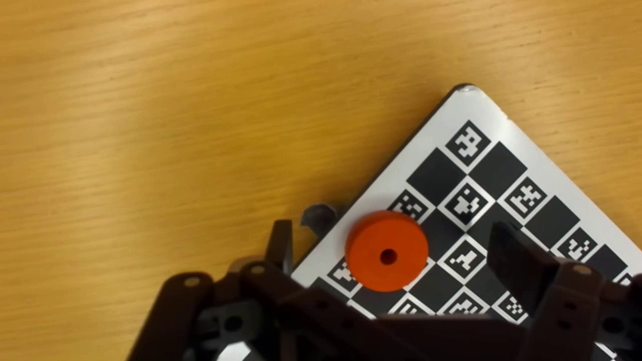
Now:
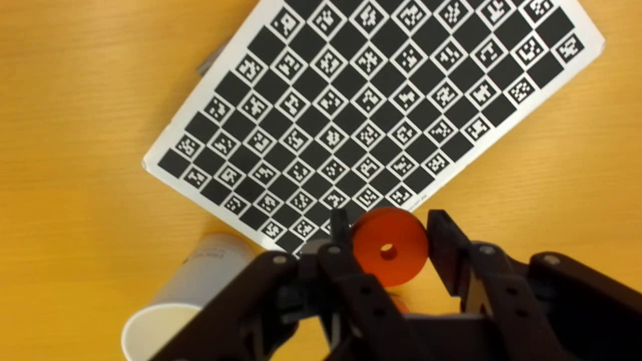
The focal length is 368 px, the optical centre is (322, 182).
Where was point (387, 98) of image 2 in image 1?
out of view
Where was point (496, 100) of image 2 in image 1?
out of view
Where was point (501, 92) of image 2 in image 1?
out of view
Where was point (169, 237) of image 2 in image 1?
out of view
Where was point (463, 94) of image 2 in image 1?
out of view
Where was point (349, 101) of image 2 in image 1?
out of view
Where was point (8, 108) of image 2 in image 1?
out of view
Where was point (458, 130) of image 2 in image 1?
out of view
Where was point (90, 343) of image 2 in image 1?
out of view
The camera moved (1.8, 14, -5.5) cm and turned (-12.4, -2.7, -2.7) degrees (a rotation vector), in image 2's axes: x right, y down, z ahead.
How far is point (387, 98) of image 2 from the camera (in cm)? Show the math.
In image 1: out of view, so can't triangulate
Depth ≈ 27.3 cm
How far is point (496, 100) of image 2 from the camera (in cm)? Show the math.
In image 1: out of view, so can't triangulate
Depth ≈ 27.5 cm
